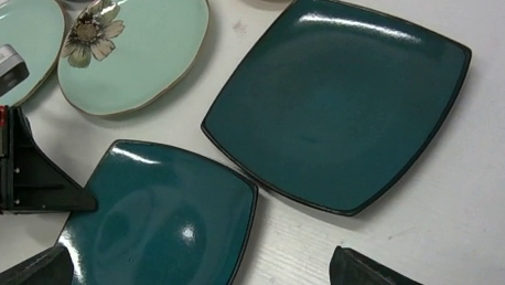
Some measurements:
(1) How far from the tips of my gripper is the dark teal plate at (x=345, y=91)?
Solution: 28.2 cm
